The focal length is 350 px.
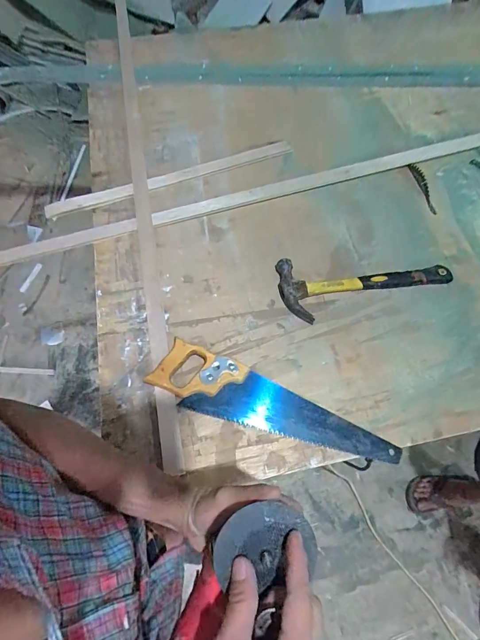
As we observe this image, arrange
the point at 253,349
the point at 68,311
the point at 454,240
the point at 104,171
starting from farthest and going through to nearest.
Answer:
the point at 68,311, the point at 104,171, the point at 454,240, the point at 253,349

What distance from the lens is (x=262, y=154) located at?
0.79 meters

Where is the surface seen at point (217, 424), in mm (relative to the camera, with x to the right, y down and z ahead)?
(-36, 166, 560)

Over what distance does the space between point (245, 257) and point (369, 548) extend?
1092 mm

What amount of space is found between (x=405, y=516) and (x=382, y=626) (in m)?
0.33

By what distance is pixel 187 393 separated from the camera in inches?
22.24

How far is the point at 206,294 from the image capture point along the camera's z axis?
2.190 ft

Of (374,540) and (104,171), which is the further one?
(374,540)

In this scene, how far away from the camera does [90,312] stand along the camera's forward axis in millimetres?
1634

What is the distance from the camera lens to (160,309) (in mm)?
653

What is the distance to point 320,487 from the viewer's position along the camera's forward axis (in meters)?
1.25

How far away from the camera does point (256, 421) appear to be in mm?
560

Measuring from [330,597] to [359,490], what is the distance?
0.33 meters

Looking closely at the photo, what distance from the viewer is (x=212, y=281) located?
67.4 cm

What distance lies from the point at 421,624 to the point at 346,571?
0.26 m

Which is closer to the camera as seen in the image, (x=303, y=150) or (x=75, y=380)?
(x=303, y=150)

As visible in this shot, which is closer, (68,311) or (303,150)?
(303,150)

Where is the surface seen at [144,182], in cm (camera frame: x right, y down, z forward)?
(-20.7, -30.0, 76.4)

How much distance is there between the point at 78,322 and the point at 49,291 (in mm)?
260

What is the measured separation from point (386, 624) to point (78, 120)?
2.81 meters

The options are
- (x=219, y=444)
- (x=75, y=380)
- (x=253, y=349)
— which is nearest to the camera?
(x=219, y=444)

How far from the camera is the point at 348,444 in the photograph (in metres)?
0.55

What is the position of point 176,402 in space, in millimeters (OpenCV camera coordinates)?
(-103, 133, 568)
